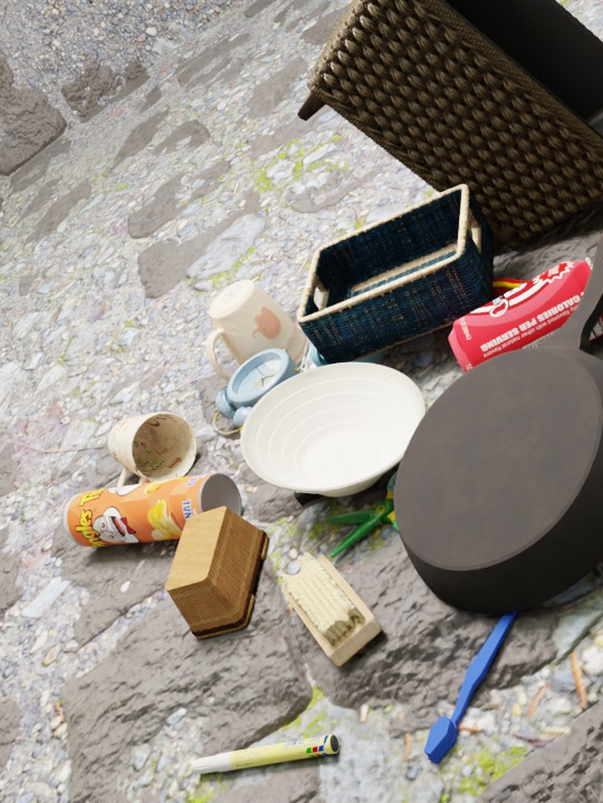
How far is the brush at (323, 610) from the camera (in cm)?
85.6
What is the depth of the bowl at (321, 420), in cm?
96.8
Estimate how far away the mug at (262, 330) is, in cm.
119.8
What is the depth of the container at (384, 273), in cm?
105.0
